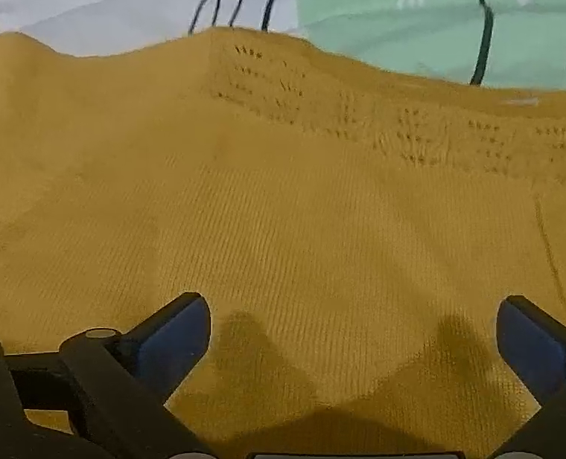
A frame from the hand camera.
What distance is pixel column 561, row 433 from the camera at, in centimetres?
Approx. 6.6 centimetres
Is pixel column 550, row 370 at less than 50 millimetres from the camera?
No
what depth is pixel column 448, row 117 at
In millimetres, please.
Approx. 232 millimetres
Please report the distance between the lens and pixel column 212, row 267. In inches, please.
Approx. 6.8 inches
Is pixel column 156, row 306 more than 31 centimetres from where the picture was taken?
No
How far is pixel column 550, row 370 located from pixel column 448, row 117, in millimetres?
Approx. 152 millimetres
